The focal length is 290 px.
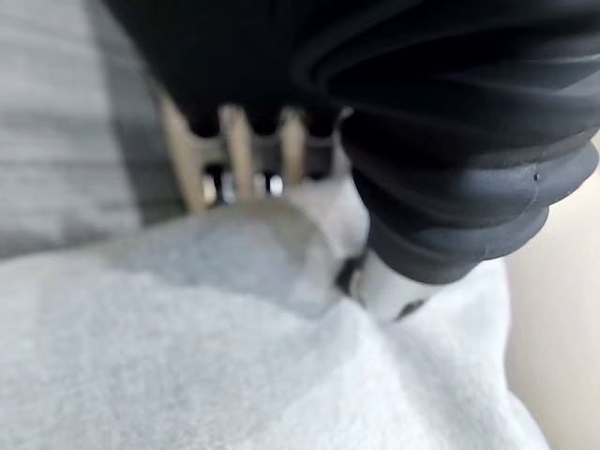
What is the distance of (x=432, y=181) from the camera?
7.3 cm

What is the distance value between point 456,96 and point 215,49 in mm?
93

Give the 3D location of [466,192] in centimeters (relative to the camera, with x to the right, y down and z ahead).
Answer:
(3.8, -1.2, 7.1)

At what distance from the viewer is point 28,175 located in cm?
27.6

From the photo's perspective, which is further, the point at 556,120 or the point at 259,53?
the point at 259,53

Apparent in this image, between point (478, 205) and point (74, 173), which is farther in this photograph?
point (74, 173)

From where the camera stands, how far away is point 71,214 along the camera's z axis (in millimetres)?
293

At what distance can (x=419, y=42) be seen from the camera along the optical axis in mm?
58

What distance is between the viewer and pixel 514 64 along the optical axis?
0.182 feet

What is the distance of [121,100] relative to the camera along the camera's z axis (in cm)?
37.0

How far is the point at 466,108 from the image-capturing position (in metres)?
0.060

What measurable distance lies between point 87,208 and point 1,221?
68 mm

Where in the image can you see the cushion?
(235,356)

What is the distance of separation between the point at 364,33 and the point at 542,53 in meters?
0.034

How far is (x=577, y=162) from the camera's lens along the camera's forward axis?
0.085 meters

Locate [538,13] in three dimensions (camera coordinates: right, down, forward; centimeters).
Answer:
(3.8, -3.8, 4.8)

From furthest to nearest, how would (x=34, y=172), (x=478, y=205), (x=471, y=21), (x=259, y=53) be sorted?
(x=34, y=172) > (x=259, y=53) > (x=478, y=205) > (x=471, y=21)
